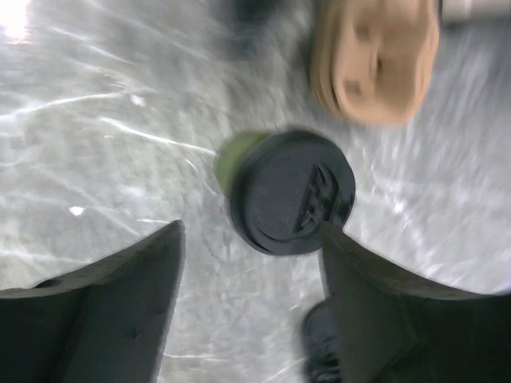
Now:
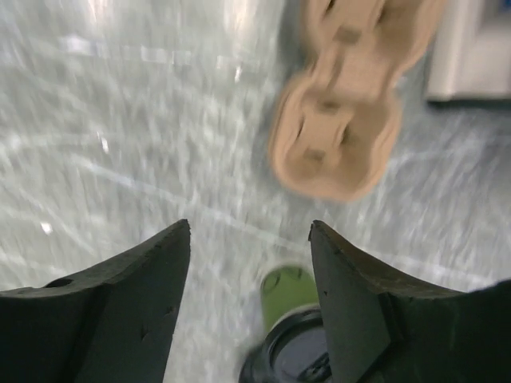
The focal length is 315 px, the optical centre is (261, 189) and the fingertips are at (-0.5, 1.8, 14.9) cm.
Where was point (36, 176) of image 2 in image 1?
[58, 148]
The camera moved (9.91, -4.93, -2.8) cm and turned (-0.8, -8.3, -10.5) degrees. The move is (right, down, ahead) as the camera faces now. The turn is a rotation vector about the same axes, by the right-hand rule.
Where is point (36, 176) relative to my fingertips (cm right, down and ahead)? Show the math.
In image 1: (58, 148)
Lens distortion: small
Corrected for the turn = (58, 148) rotated by (0.8, 8.3, 10.5) degrees = (127, 117)
Shift in x = 127 - 36 = 91 px
Pixels from centre = 127 - 261 = -134 px
Depth = (focal length * move right - pixels from centre * move ahead) / shift = (315 * 9.91 - (-134) * (-2.8)) / 91 = (3121.65 - 375.2) / 91 = 2746.45 / 91 = 30.2 cm
Right of the camera ~ -21.9 cm
Down from the camera ~ -1.3 cm
Offset = (right, down, depth) - fingertips = (-21.9, -1.3, 30.2) - (-0.5, 1.8, 14.9) = (-21.4, -3.1, 15.3) cm
Between the fingers? no
